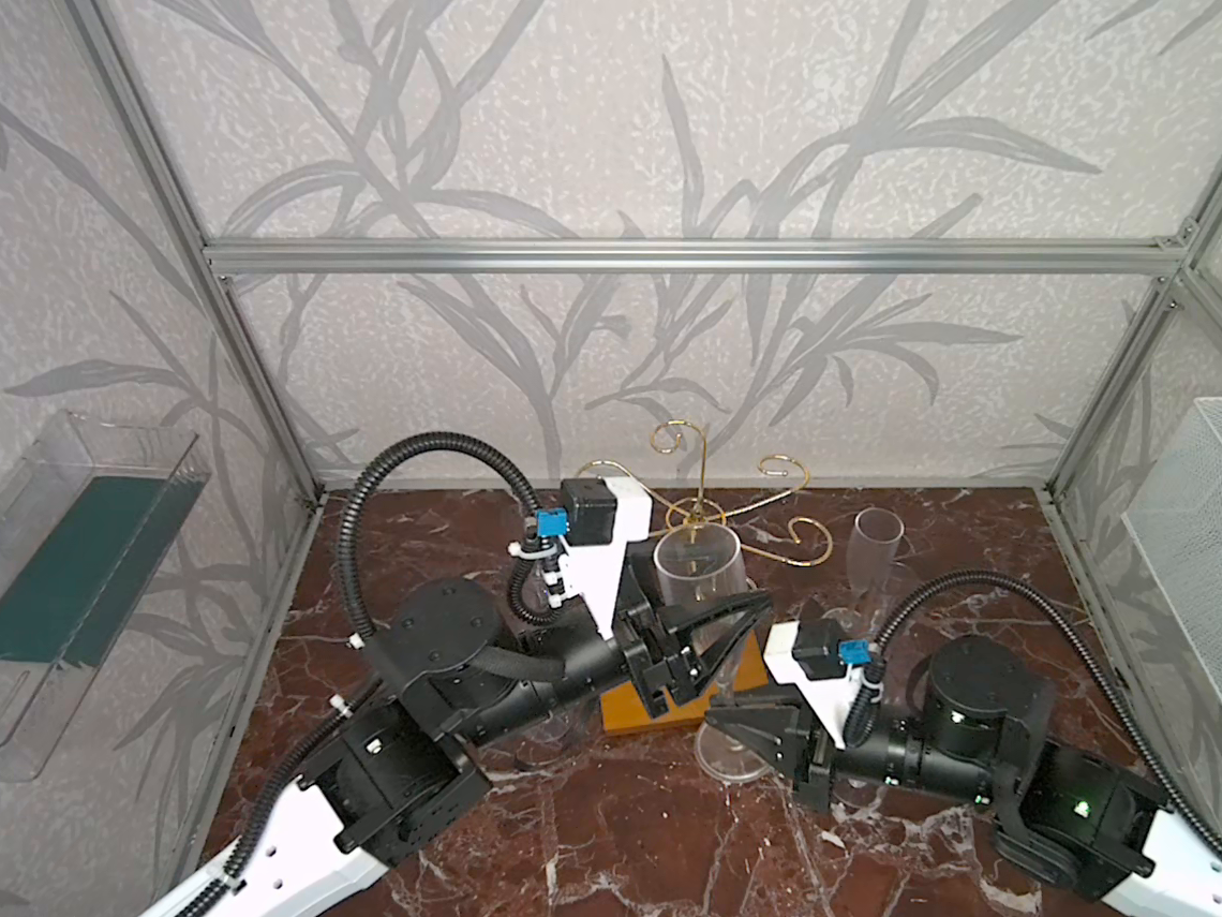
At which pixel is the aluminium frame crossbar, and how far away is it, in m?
(1082, 254), 0.955 m
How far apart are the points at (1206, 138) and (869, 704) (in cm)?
82.9
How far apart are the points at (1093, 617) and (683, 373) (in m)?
0.672
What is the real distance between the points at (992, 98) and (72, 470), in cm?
103.2
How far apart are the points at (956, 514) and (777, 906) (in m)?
0.663
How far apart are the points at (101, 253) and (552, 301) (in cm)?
49.4
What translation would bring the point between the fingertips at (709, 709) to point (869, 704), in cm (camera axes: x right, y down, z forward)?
9.7, -2.2, -9.3
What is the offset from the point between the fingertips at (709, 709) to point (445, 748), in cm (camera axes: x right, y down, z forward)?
-16.2, -0.8, -15.4
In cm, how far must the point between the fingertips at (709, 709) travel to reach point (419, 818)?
23.9
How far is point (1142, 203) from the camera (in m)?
0.942
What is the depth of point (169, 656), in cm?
93.5
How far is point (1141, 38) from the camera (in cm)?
81.3
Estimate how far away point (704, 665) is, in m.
0.493
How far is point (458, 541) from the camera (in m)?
1.178
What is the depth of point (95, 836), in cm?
81.2
